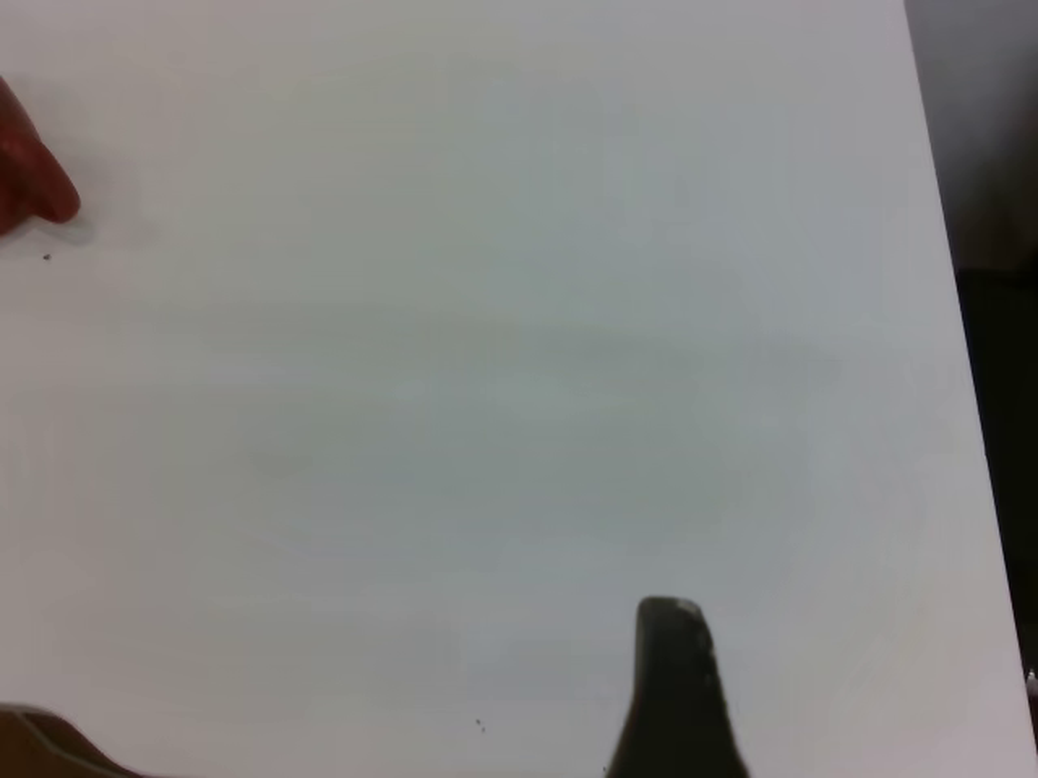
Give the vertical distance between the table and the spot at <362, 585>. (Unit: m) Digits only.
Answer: 0.000
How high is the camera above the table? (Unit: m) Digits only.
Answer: 0.462
